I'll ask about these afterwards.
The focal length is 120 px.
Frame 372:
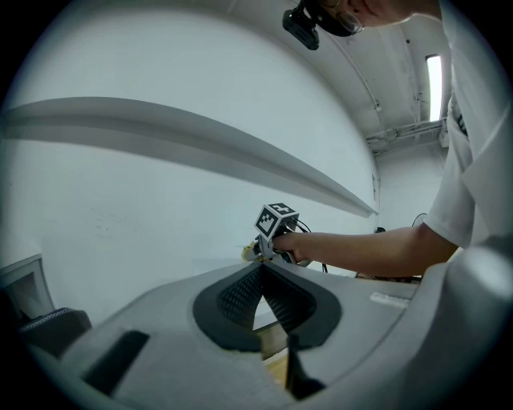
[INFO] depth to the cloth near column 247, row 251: 335 mm.
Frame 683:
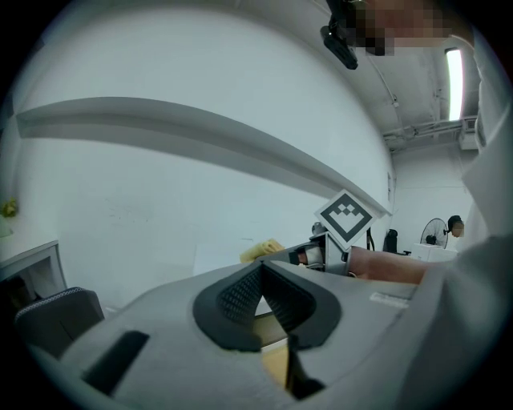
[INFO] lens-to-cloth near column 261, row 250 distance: 189 mm.
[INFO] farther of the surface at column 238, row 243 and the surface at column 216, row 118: The surface at column 238, row 243.
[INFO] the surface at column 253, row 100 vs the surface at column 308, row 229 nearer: The surface at column 253, row 100.
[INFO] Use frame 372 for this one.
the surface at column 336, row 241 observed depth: 196 mm.
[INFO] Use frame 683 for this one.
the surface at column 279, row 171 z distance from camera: 720 mm.
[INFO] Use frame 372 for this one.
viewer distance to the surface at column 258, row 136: 495 mm.
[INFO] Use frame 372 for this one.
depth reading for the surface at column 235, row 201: 600 mm.
